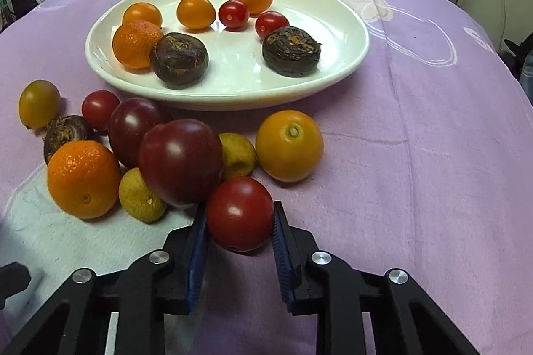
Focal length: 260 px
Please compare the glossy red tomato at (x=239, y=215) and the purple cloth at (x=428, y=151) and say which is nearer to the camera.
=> The glossy red tomato
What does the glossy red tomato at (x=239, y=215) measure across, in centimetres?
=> Around 2.8 cm
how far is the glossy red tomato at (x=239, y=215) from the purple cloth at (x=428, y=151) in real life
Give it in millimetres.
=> Around 148 mm
